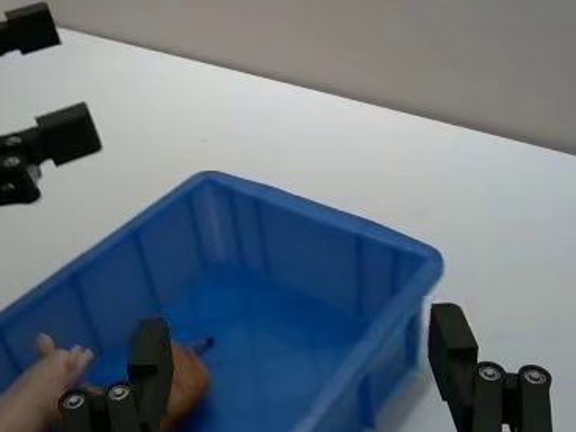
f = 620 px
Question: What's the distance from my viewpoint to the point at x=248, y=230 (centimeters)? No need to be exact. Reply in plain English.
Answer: From the viewpoint of this photo, the point at x=248, y=230 is 41 centimetres away.

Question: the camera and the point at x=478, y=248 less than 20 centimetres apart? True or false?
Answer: False.

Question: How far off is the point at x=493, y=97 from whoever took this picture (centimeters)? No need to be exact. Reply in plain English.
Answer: The range from the camera to the point at x=493, y=97 is 54 centimetres.

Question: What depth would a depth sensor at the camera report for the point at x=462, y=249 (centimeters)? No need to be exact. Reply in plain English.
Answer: From the viewpoint of this photo, the point at x=462, y=249 is 44 centimetres away.

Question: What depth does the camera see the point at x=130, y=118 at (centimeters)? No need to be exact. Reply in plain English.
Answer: From the lens, the point at x=130, y=118 is about 65 centimetres away.

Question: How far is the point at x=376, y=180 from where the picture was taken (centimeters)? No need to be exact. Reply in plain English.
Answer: The distance between the lens and the point at x=376, y=180 is 51 centimetres.

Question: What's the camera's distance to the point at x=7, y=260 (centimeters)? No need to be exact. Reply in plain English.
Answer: Along the camera's viewing axis, the point at x=7, y=260 is 48 centimetres out.

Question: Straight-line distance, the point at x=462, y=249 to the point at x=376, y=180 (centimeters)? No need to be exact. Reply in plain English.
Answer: The segment joining the point at x=462, y=249 and the point at x=376, y=180 has a length of 10 centimetres.

